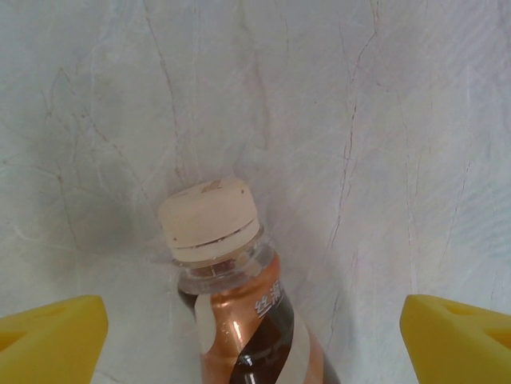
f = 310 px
Which of the amber plastic bottle at (256,342) or the cream cap at (208,220) leaves more empty space between itself and the top of the image?
1) the cream cap
2) the amber plastic bottle
Answer: 2
With y measured downward from the top of the image, whose center has the lower y number, the cream cap at (208,220) or the amber plastic bottle at (256,342)?
1) the amber plastic bottle
2) the cream cap
Answer: 2
